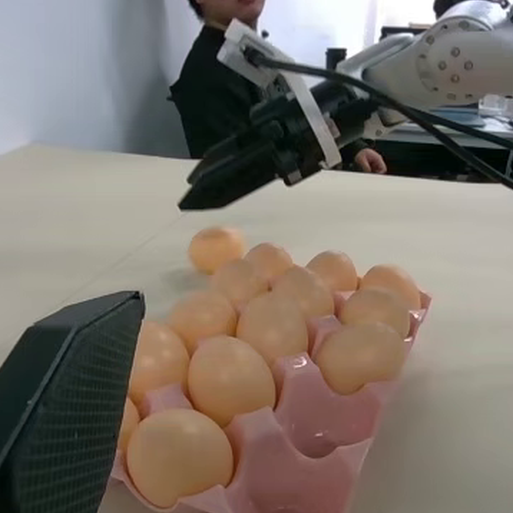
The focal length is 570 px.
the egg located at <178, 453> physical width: 0.036 meters
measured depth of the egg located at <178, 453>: 0.201 meters
